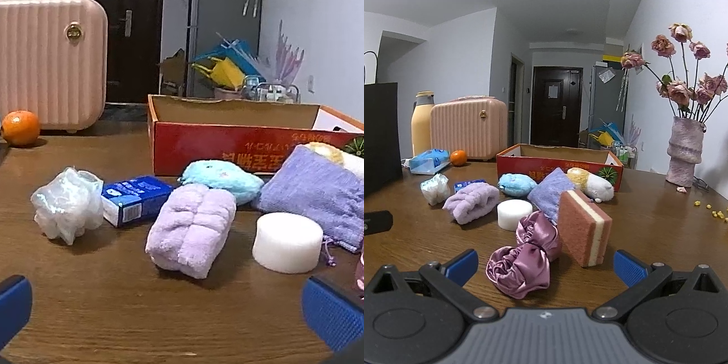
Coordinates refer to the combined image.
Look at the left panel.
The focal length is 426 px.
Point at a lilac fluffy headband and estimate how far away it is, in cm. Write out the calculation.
Pixel: (192, 232)
Edges: (157, 215), (225, 241)
Apparent size = √((225 - 157)² + (241 - 215)²) = 73 px
Actual size ≈ 5.8 cm
Distance from the camera = focal length × actual size / apparent size = 426 × 5.8 / 73 = 33.8 cm
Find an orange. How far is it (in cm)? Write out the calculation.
Pixel: (20, 127)
Edges: (20, 110), (20, 147)
Apparent size = 147 - 110 = 37 px
Actual size ≈ 6.0 cm
Distance from the camera = focal length × actual size / apparent size = 426 × 6.0 / 37 = 69.1 cm
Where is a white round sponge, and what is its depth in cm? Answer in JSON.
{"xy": [287, 242], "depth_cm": 34.2}
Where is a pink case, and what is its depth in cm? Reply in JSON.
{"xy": [23, 57], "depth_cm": 67.8}
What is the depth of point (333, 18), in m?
1.810
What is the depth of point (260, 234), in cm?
36.0
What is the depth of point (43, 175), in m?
0.539
